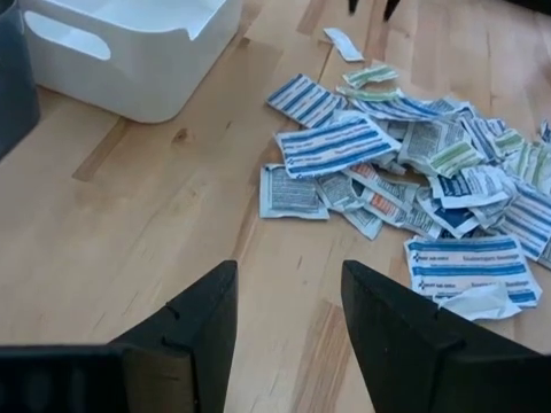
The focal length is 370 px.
Between pixel (x=124, y=322) and pixel (x=229, y=179), the more distant from the lens is pixel (x=229, y=179).
Between pixel (x=519, y=80) and pixel (x=226, y=248), the nearer to the camera turns out to be pixel (x=226, y=248).
The range from the camera to pixel (x=124, y=114) is 26.3 cm.
